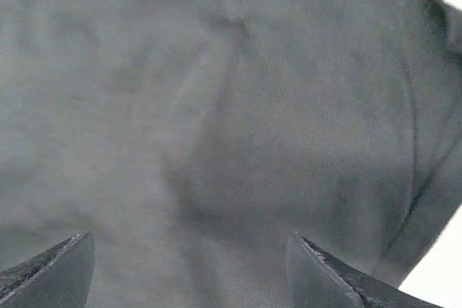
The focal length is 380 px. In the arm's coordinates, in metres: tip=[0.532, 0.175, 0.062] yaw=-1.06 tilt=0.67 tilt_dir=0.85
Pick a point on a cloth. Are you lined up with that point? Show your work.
Cloth: pixel (184, 112)
Going straight down, the gripper lands at: (214, 209)
Gap right in the image ≈ -0.015 m
Gap up in the image ≈ 0.047 m
Image right, in the arm's axes = (cos(yaw), sin(yaw)) = (cos(-1.06), sin(-1.06)) = (0.489, -0.872)
Image up, in the arm's axes = (-sin(yaw), cos(yaw)) = (0.872, 0.489)
Move = gap right * image right + gap up * image up = -0.015 * (0.489, -0.872) + 0.047 * (0.872, 0.489) = (0.034, 0.036) m
Target = tip + move = (0.532, 0.175) + (0.034, 0.036) = (0.566, 0.211) m
Length of the move = sqrt(0.034^2 + 0.036^2) = 0.050 m
Lined up (within 0.02 m)? 0.050 >= 0.02, so no
